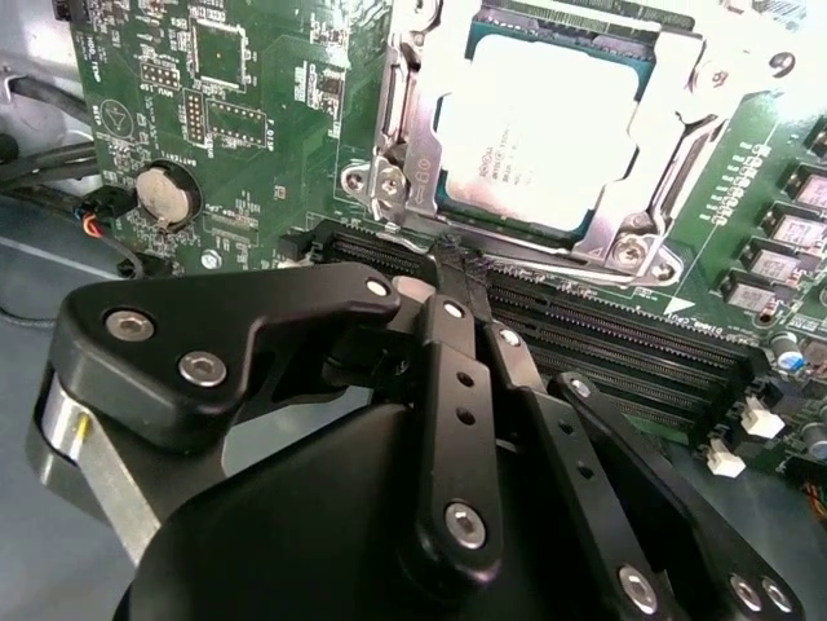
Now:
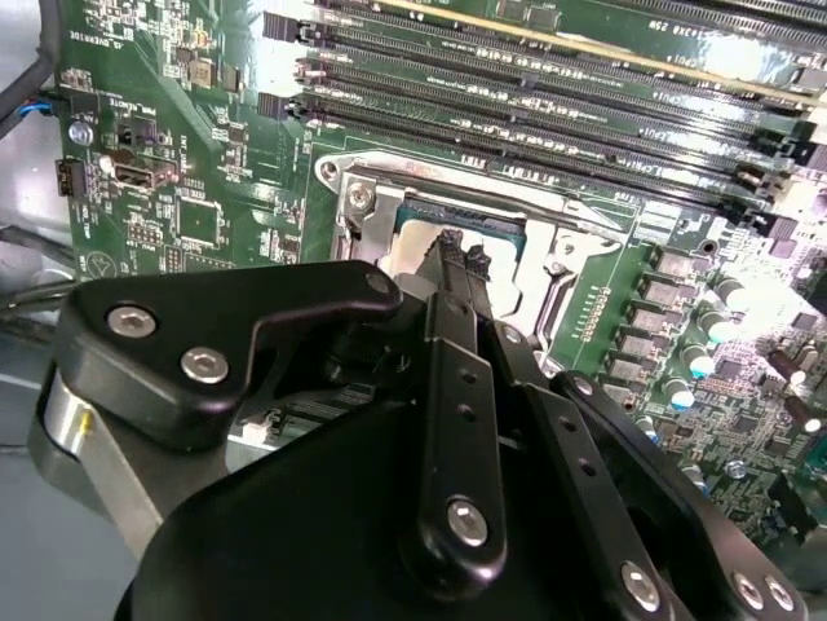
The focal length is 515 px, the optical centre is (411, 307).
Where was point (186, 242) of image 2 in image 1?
[207, 84]
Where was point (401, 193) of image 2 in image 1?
[476, 1]
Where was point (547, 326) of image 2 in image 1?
[667, 200]
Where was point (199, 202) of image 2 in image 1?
[219, 26]
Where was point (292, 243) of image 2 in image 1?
[333, 82]
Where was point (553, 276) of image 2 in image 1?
[687, 125]
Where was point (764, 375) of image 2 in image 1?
out of view
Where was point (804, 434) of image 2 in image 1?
out of view
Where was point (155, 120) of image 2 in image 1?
out of view
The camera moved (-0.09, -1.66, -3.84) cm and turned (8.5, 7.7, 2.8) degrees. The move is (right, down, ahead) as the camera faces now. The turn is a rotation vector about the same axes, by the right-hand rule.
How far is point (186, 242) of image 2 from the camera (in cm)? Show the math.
Same point in image 1: (207, 84)
Lens distortion: small
With the camera's turn undone = (207, 84) rotated by (-8.5, -7.7, -2.8) degrees = (126, 171)
Disparity in y = 171 - 242 = -71 px
Pixels from centre = 171 - 307 = -136 px
Depth = (focal length × move down - pixels from centre × move ahead) / disparity = (515 × (-1.66) - (-136) × (-3.84)) / (-71) = (-854.9 - 522.24) / (-71) = -1377.14 / (-71) = 19.4 cm
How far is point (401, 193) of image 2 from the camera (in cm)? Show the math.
Same point in image 1: (476, 1)
Lens distortion: small
With the camera's turn undone = (476, 1) rotated by (-8.5, -7.7, -2.8) degrees = (392, 97)
Disparity in y = 97 - 193 = -96 px
Pixels from centre = 97 - 307 = -210 px
Depth = (focal length × move down - pixels from centre × move ahead) / disparity = (515 × (-1.66) - (-210) × (-3.84)) / (-96) = (-854.9 - 806.4) / (-96) = -1661.3 / (-96) = 17.3 cm
